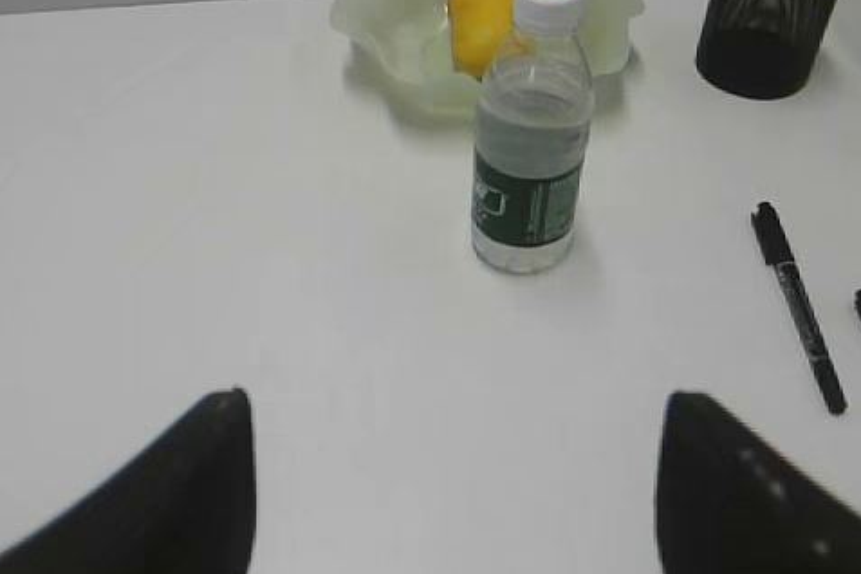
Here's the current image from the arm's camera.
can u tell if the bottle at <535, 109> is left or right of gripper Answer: right
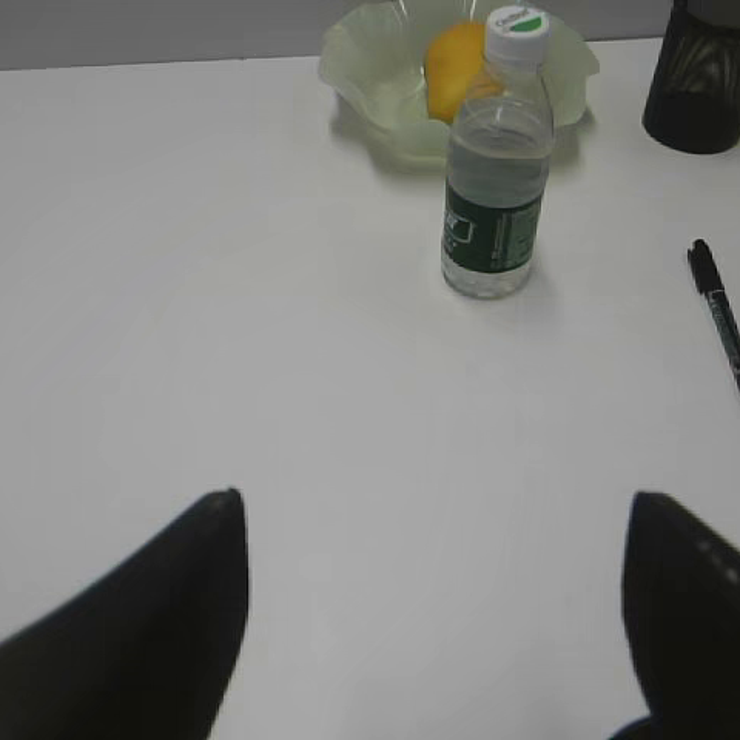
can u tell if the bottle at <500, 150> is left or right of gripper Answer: right
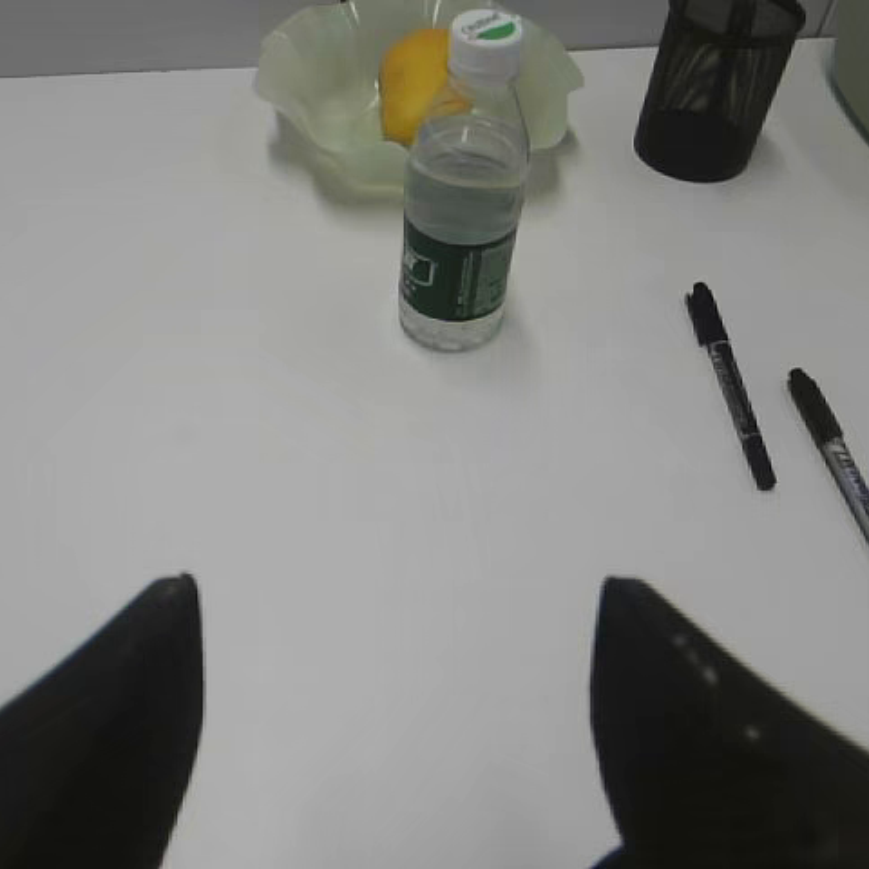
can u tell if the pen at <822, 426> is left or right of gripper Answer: right
